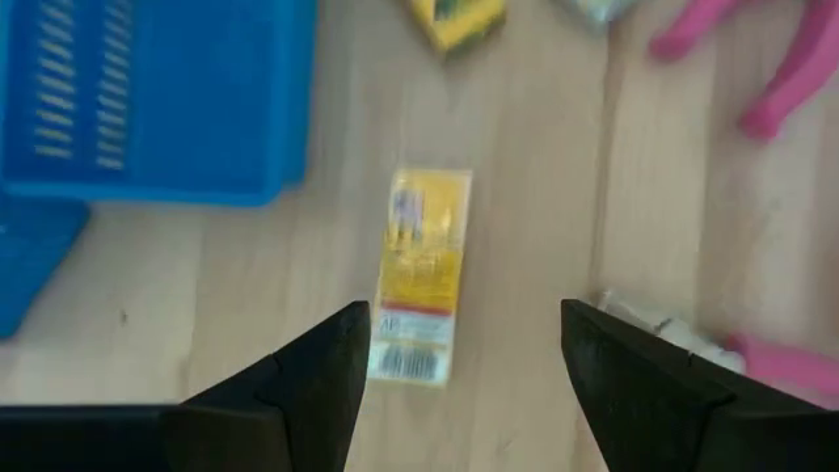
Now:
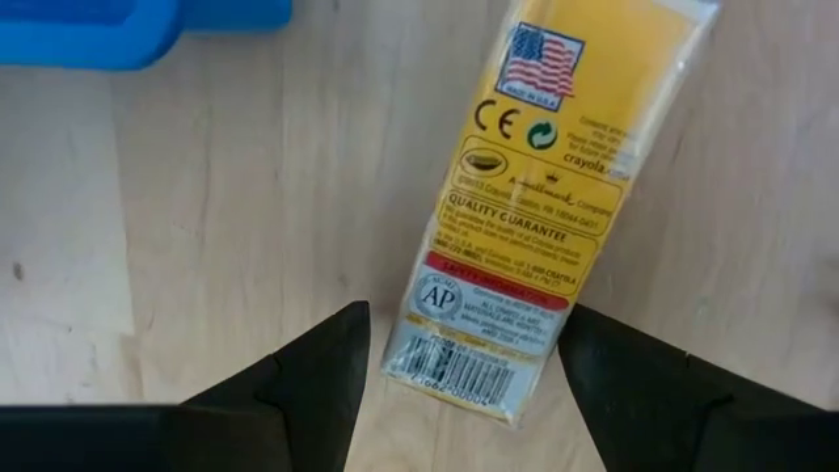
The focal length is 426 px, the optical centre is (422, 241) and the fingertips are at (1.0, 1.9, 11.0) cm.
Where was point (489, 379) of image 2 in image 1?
[425, 364]
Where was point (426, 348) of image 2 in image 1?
[388, 353]
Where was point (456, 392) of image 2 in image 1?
[409, 376]
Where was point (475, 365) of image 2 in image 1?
[415, 357]
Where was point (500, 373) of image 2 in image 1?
[429, 359]
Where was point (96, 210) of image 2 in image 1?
[180, 283]
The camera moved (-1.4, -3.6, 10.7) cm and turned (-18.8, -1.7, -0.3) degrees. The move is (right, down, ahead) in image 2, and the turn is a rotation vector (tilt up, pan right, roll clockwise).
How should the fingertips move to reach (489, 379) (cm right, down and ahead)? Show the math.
In image 1: (425, 364)
Lens distortion: small
Corrected for the turn = (425, 364) rotated by (18.8, 1.7, 0.3) degrees = (437, 221)
Parallax in y = 221 - 379 = -158 px
Pixels from centre = 221 - 241 = -20 px
Depth = (focal length · move down - pixels from centre · move ahead) / parallax = (426 · (-3.6) - (-20) · 10.7) / (-158) = (-1533.6 - (-214)) / (-158) = -1319.6 / (-158) = 8.4 cm
Right of the camera = (x - centre x) · depth / focal length = (489 - 422) · 8.4 / 426 = 1.3 cm
Down from the camera = (y - centre y) · depth / focal length = (379 - 241) · 8.4 / 426 = 2.7 cm
Offset = (right, down, depth) - fingertips = (1.3, 2.7, 8.4) - (1.0, 1.9, 11.0) = (0.3, 0.8, -2.6) cm
Between the fingers? maybe
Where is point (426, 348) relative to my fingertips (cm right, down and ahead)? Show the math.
In image 1: (388, 353)
Lens distortion: small
Corrected for the turn = (388, 353) rotated by (18.8, 1.7, 0.3) degrees = (401, 210)
Parallax in y = 210 - 348 = -138 px
Pixels from centre = 210 - 241 = -31 px
Depth = (focal length · move down - pixels from centre · move ahead) / parallax = (426 · (-3.6) - (-31) · 10.7) / (-138) = (-1533.6 - (-331.7)) / (-138) = -1201.9 / (-138) = 8.7 cm
Right of the camera = (x - centre x) · depth / focal length = (426 - 422) · 8.7 / 426 = 0.1 cm
Down from the camera = (y - centre y) · depth / focal length = (348 - 241) · 8.7 / 426 = 2.2 cm
Offset = (right, down, depth) - fingertips = (0.1, 2.2, 8.7) - (1.0, 1.9, 11.0) = (-0.9, 0.3, -2.3) cm
Between the fingers? yes
